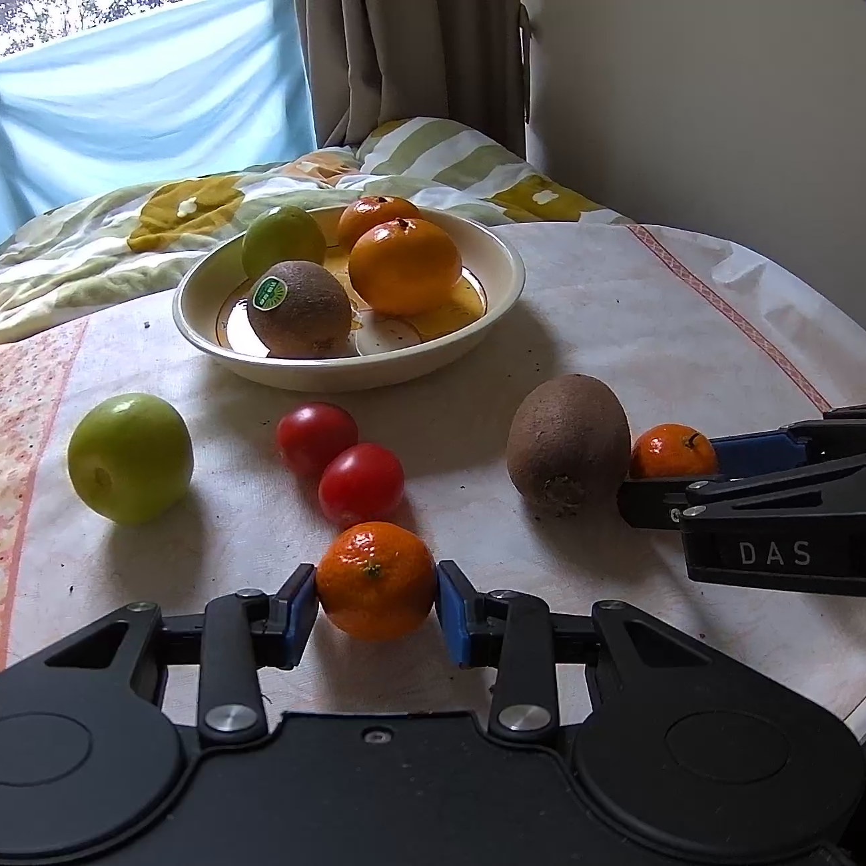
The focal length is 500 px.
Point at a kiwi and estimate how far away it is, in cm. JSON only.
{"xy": [300, 307], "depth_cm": 22.4}
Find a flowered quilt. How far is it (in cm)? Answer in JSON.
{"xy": [86, 240], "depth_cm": 85.9}
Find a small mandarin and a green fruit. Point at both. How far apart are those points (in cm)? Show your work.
Small mandarin: pixel (376, 579), depth: about 13.2 cm
Green fruit: pixel (284, 237), depth: about 27.3 cm
Gap across the image: about 17.5 cm
Depth gap = 27.3 - 13.2 = 14.1 cm
Straight-line distance = sqrt(gap across the image^2 + depth gap^2) = sqrt(17.5^2 + 14.1^2) = 22.5 cm
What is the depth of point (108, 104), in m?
1.013
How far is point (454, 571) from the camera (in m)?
0.131
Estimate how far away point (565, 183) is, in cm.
113.2
